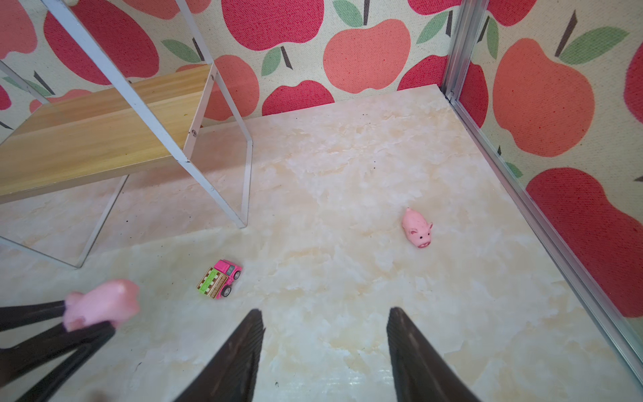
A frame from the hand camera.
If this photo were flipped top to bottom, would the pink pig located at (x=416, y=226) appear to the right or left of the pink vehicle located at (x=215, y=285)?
Right.
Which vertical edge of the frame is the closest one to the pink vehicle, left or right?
Left.
